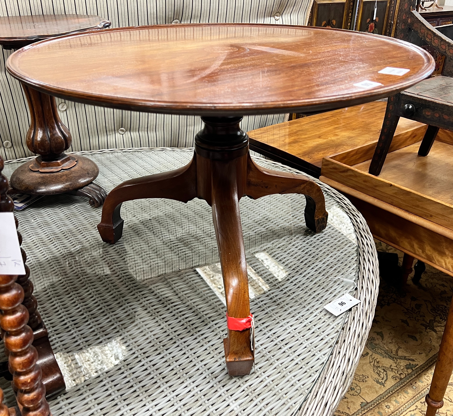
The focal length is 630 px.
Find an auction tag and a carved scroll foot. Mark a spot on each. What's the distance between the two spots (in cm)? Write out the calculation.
Auction tag: pixel (341, 304), depth ≈ 131.8 cm
Carved scroll foot: pixel (91, 194), depth ≈ 166.3 cm
Difference across the image ≈ 64.0 cm
Depth difference = 166.3 - 131.8 = 34.5 cm
Straight-line distance = sqrt(difference across the image^2 + depth difference^2) = sqrt(64.0^2 + 34.5^2) = 72.7 cm
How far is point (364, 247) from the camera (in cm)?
149.4
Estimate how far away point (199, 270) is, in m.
1.434
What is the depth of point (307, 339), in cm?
124.3
